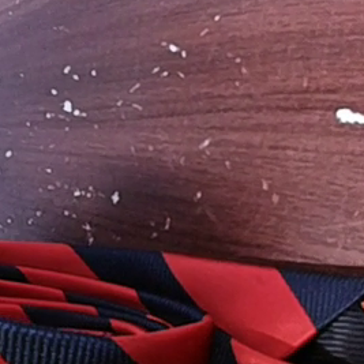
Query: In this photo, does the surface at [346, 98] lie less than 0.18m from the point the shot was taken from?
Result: Yes
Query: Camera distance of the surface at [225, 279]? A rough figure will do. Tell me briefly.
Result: The depth of the surface at [225, 279] is 11cm.
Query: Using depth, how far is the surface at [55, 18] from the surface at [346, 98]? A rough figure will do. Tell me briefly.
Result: The surface at [346, 98] lies at a distance from the surface at [55, 18] of about 13cm.
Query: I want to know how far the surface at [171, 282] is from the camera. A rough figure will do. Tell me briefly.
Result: The surface at [171, 282] has a depth from the camera of 11cm.
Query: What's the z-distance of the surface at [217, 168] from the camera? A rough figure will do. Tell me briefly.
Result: The distance between the lens and the surface at [217, 168] is 12cm.
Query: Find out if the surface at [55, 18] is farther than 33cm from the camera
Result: No
